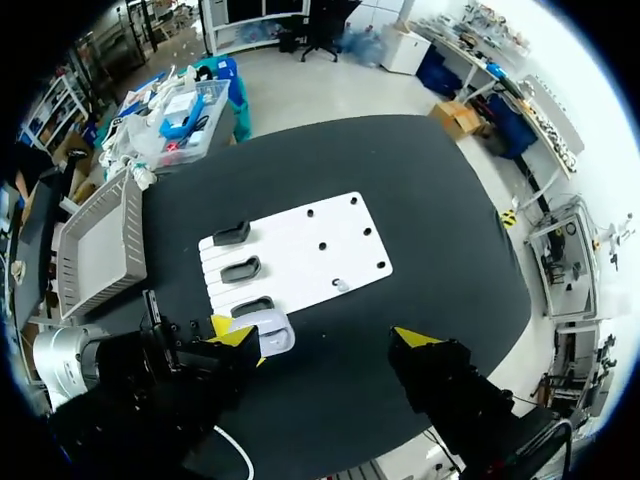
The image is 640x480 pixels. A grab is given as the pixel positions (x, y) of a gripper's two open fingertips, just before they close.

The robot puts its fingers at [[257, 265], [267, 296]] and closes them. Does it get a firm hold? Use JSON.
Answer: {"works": false, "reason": "finger_hits_object"}

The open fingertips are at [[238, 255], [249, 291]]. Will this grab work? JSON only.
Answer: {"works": true}

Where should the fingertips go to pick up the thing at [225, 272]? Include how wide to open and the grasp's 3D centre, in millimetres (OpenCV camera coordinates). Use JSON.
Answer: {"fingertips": [[240, 258], [248, 287]], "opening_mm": 47, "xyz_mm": [-124, 34, 307]}

